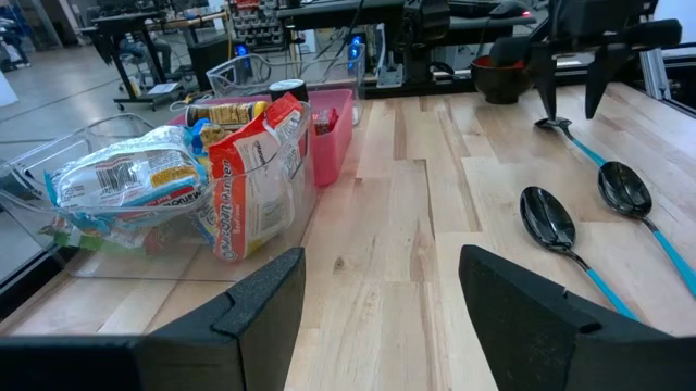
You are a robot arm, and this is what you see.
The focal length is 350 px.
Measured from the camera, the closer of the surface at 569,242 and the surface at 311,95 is the surface at 569,242.
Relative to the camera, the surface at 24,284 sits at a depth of 31.1 cm.
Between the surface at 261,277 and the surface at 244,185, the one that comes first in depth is the surface at 261,277.
